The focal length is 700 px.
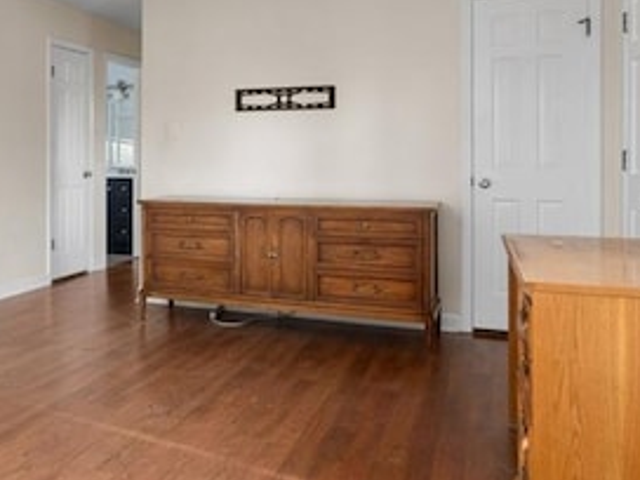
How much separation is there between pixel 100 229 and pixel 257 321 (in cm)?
246

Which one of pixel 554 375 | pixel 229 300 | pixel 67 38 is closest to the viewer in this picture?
pixel 554 375

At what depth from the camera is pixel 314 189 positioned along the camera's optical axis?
16.1 feet

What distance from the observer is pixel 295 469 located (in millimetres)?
2583

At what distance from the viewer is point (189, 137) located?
16.8 feet

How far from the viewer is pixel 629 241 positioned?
115 inches

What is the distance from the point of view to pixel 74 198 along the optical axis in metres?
6.09

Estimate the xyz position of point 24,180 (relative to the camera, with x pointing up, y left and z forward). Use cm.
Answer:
(46, 236, 522)

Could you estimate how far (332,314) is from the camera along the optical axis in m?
4.49

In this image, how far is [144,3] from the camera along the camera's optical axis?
16.6 feet

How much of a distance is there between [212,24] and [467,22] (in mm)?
1737

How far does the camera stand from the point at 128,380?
3399mm

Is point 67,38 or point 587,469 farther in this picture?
point 67,38

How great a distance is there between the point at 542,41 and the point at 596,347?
3.08 meters

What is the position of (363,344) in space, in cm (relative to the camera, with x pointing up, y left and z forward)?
(-60, -21, 439)

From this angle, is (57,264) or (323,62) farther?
(57,264)

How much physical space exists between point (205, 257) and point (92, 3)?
270 cm

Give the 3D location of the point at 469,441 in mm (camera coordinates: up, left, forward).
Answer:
(-753, -529, 2989)

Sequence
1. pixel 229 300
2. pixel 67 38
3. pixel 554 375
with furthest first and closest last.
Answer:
pixel 67 38 → pixel 229 300 → pixel 554 375

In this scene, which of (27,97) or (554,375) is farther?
(27,97)

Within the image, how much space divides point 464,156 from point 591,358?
2909 mm

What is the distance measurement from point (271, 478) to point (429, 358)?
5.95 ft

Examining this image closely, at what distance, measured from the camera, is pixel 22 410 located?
2909mm
